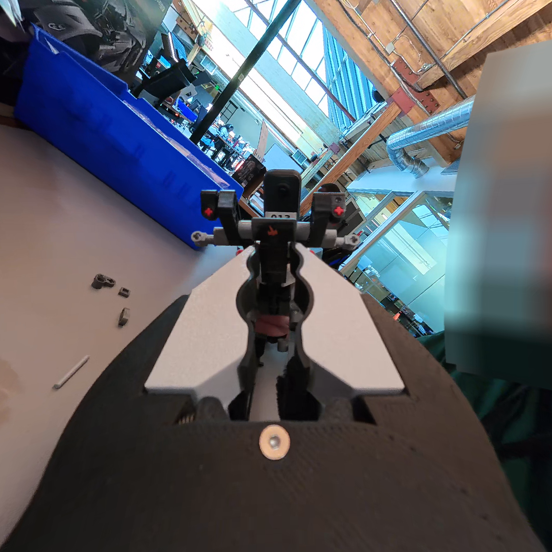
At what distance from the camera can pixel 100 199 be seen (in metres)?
0.303

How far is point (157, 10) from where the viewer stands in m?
0.405

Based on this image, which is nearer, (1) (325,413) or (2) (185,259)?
(1) (325,413)

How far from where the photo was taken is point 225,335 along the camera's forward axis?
0.254ft

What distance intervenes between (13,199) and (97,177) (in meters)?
0.143

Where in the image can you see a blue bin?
(109, 129)

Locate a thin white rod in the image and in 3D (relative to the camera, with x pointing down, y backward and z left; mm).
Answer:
[71,372], at (55, -144, 117)

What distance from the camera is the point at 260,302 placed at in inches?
7.62

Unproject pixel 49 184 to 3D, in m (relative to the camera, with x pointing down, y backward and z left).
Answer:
(-0.095, -0.255, 0.234)

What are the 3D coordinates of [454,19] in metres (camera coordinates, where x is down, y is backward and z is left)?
(-2.845, -2.676, -1.984)

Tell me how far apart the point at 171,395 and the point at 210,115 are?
1.602 metres

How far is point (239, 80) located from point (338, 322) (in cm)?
159.8

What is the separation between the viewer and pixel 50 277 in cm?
18.1

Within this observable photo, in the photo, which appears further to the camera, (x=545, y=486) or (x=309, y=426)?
(x=545, y=486)

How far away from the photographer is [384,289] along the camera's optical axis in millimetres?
4298

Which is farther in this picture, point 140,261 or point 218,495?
point 140,261

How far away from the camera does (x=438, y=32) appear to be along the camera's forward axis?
114.55 inches

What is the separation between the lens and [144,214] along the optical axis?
35.6 centimetres
